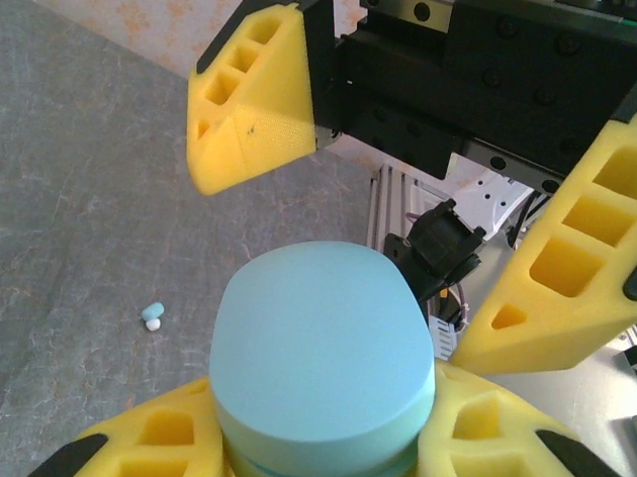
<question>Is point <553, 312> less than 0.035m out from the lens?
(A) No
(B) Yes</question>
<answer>(A) No</answer>
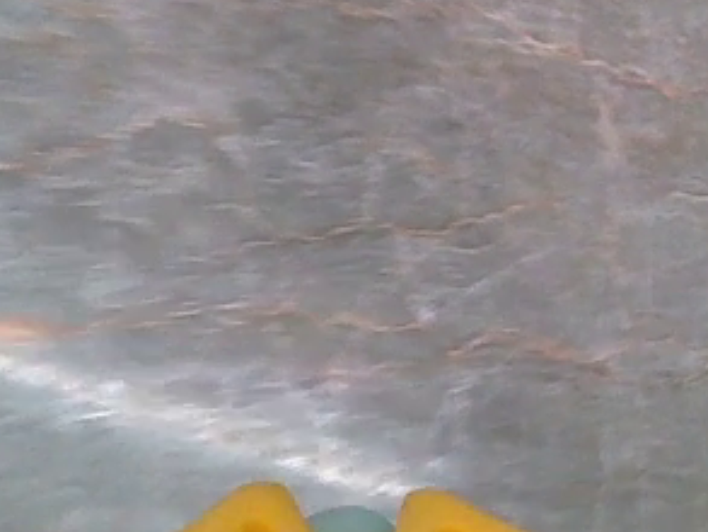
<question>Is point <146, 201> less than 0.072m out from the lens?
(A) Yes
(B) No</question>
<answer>(B) No</answer>
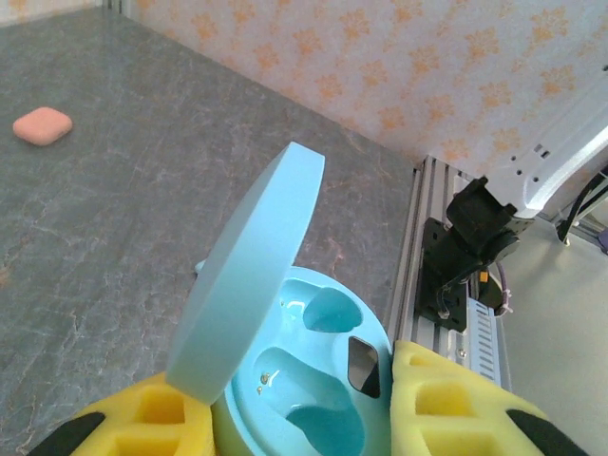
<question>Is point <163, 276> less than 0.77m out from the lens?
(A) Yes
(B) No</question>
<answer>(A) Yes</answer>
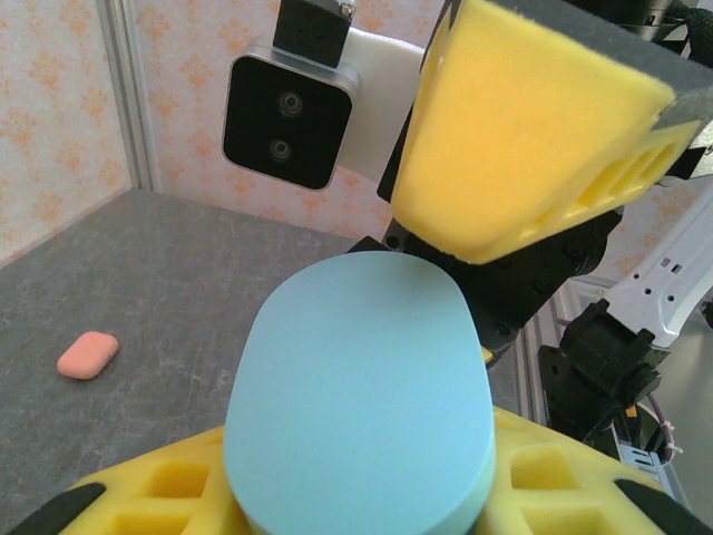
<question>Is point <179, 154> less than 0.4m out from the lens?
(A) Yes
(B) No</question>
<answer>(B) No</answer>
